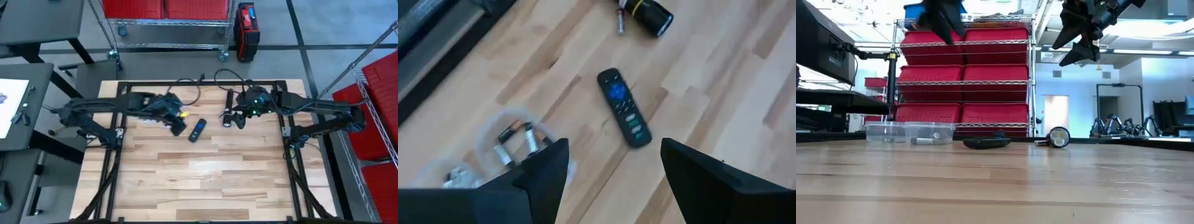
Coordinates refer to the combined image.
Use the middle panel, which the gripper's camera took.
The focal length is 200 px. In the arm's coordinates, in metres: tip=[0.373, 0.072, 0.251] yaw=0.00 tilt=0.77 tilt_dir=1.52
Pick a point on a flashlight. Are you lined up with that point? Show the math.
Flashlight: pixel (649, 16)
Where the gripper would land, going straight down: (598, 183)
Error right in the image ≈ 0.083 m
Error up in the image ≈ 0.262 m
Image right, in the arm's axes = (cos(yaw), sin(yaw)) = (cos(0.00), sin(0.00)) = (1.000, 0.000)
Image up, in the arm's axes = (-sin(yaw), cos(yaw)) = (0.000, 1.000)
Move = error right · image right + error up · image up = 0.083 · (1.000, 0.000) + 0.262 · (0.000, 1.000) = (0.083, 0.262) m
New position = tip + move = (0.373, 0.072) + (0.083, 0.262) = (0.456, 0.334) m
Distance to move = √(0.083² + 0.262²) = 0.275 m
Lined up (within 0.02 m)? 0.275 ≥ 0.02, so no
